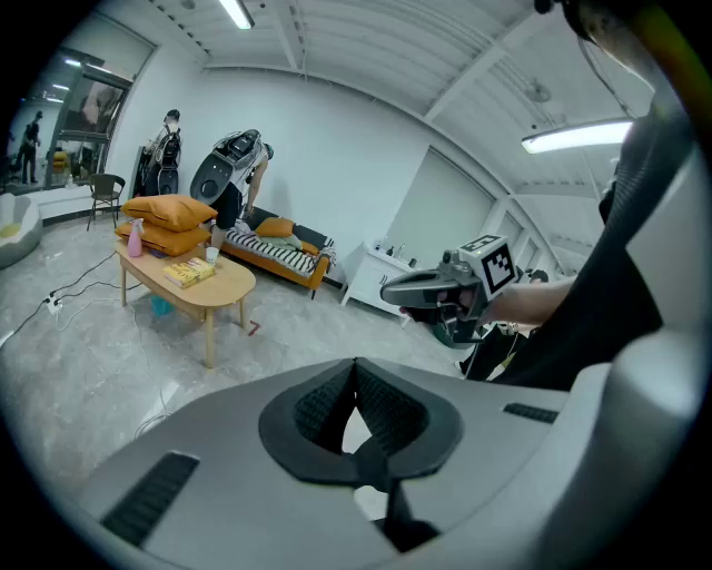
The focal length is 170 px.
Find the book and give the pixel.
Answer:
[190, 272]

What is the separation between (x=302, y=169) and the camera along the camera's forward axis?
76.88 inches

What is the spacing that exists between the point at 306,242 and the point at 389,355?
1.752 metres

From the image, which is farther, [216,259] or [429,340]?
[429,340]

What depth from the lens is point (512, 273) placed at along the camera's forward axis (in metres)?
0.178

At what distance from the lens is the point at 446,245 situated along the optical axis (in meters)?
2.499

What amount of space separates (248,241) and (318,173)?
4.107 feet

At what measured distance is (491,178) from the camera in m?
2.035

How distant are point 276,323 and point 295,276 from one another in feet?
1.840

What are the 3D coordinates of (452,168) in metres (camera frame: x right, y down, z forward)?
(1.450, -1.691, 2.036)

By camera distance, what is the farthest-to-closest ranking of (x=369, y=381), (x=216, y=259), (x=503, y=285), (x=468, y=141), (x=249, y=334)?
(x=468, y=141), (x=249, y=334), (x=216, y=259), (x=503, y=285), (x=369, y=381)

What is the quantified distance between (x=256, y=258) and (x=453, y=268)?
184.8 cm

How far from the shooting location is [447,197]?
2.219 meters

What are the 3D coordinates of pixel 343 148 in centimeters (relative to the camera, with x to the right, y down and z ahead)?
(-15.8, -172.0, 184.1)

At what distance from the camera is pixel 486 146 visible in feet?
5.380

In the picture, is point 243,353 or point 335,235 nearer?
point 243,353

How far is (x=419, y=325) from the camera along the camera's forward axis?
2.621 metres

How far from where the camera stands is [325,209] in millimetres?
2170
